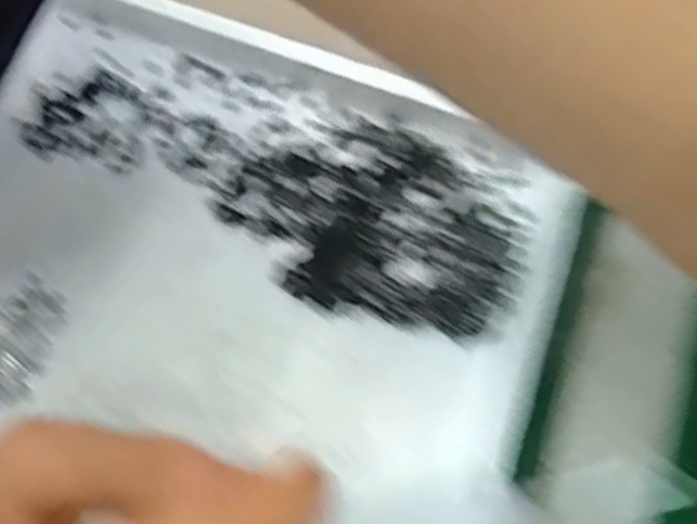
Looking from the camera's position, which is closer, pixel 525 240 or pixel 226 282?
pixel 226 282

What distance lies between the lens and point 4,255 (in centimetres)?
28.7

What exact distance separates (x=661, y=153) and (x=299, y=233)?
13.9cm

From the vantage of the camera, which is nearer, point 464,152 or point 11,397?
point 11,397

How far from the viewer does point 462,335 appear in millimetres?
310

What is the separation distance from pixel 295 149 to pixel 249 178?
0.025 meters

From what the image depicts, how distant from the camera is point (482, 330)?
0.314 metres

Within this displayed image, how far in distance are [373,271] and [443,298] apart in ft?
0.099

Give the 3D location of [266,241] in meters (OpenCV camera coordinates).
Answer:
(-0.035, -0.008, 0.312)

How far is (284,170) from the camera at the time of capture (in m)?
0.329

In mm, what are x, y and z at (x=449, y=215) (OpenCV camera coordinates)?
(40, -18, 336)

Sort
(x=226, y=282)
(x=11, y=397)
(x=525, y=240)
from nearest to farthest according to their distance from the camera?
(x=11, y=397), (x=226, y=282), (x=525, y=240)

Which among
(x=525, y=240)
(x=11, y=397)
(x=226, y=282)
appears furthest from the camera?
(x=525, y=240)

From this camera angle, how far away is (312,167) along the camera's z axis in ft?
1.090

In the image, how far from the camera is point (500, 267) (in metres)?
0.329

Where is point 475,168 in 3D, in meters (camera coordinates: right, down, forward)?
(0.052, -0.038, 0.349)

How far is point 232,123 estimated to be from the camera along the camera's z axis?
33.6 cm

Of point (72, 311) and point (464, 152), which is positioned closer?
point (72, 311)

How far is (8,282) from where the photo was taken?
28.2 cm

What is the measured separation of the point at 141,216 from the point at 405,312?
0.116 m

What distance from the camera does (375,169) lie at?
340 millimetres

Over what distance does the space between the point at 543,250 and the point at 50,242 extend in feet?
0.668
